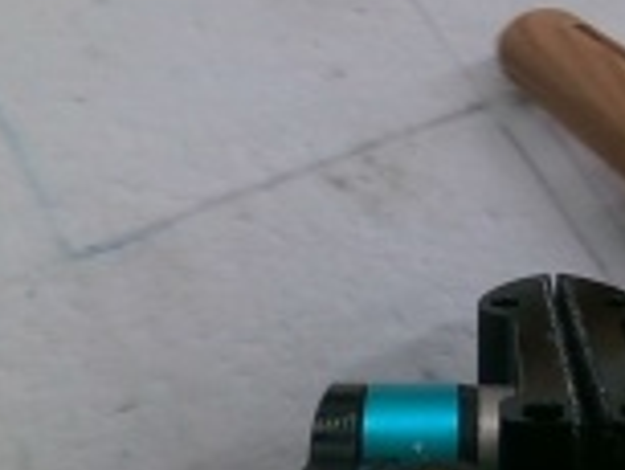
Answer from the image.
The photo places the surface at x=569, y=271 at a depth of 4.8 in.
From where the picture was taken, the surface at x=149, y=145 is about 5.2 in away.
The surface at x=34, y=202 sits 5.0 in from the camera.
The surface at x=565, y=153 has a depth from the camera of 5.2 in.
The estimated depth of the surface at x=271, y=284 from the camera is 4.7 in.
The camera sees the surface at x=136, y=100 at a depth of 5.3 in.
